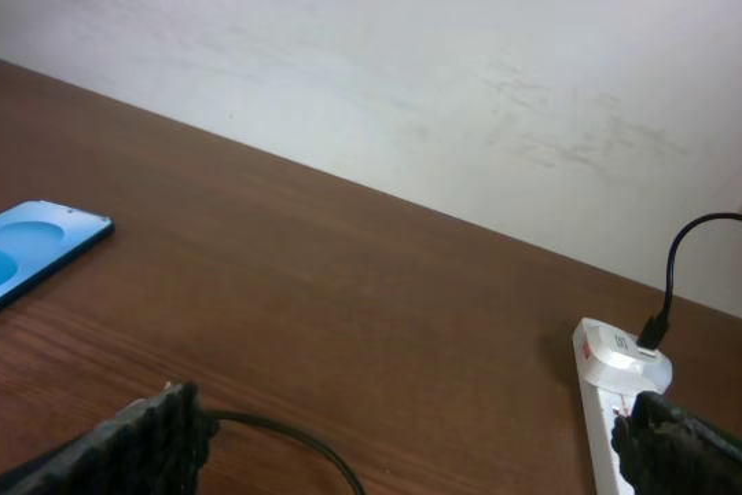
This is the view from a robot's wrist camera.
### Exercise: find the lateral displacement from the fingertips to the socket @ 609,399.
right: 14.8 cm

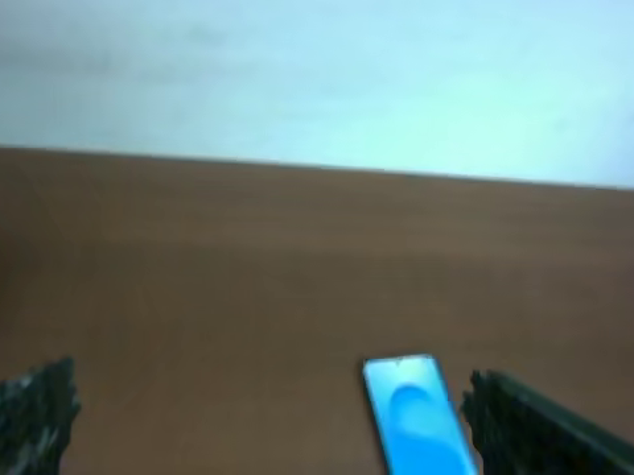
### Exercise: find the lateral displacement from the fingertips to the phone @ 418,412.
right: 12.7 cm

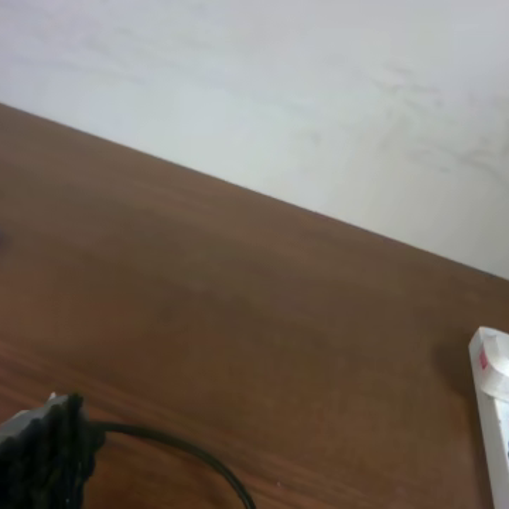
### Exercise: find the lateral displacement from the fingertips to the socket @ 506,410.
right: 14.8 cm

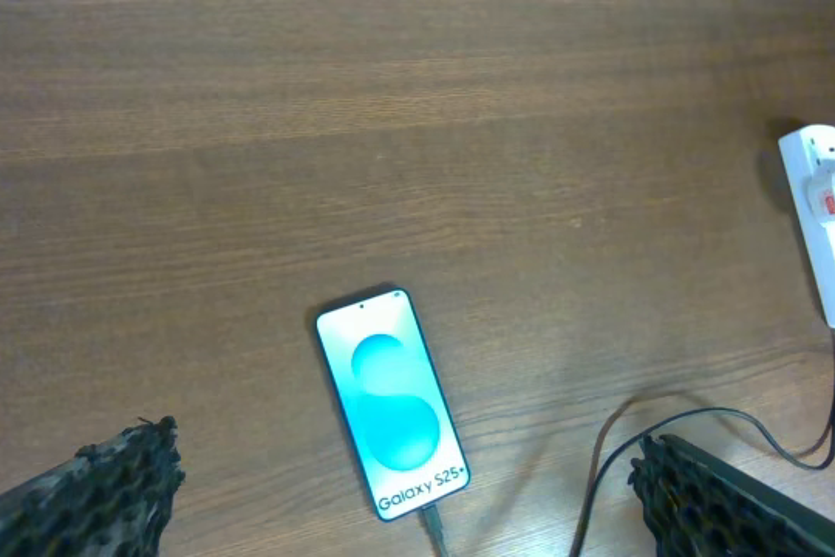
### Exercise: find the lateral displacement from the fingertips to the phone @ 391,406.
left: 1.8 cm

